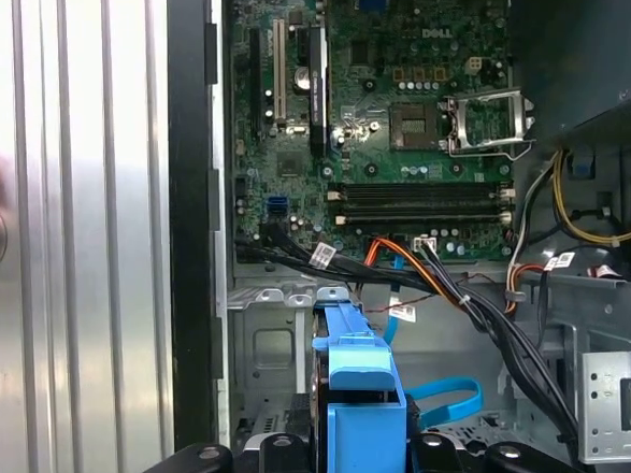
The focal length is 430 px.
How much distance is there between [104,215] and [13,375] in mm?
167

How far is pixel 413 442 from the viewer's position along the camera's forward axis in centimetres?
11.3

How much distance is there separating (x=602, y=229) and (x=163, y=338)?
16.20 inches

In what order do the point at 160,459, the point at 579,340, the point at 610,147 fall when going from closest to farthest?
1. the point at 579,340
2. the point at 610,147
3. the point at 160,459

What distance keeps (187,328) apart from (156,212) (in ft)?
0.68

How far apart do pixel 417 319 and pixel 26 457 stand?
14.85 inches

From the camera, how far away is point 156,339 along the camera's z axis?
0.39m

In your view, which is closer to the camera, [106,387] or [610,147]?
[610,147]

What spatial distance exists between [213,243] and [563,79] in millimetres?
277

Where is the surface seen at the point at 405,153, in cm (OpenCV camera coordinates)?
(7.9, -7.3, 37.5)

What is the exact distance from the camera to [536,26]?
345 mm

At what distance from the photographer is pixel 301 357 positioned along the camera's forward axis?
0.23 metres

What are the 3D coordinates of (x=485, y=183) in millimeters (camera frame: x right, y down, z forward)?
(147, -46, 368)

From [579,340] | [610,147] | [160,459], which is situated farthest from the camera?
[160,459]

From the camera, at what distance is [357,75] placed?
1.242 feet

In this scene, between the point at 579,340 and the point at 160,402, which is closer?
the point at 579,340

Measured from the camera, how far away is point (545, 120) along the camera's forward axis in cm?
33.3

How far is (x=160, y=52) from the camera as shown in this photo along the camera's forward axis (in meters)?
0.40

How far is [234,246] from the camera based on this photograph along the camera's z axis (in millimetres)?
363

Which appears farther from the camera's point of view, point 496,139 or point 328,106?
point 496,139

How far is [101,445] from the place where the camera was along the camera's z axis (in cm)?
38.2

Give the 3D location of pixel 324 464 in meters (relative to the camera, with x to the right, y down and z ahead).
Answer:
(0.002, 0.063, 0.115)

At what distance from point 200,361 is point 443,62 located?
322mm
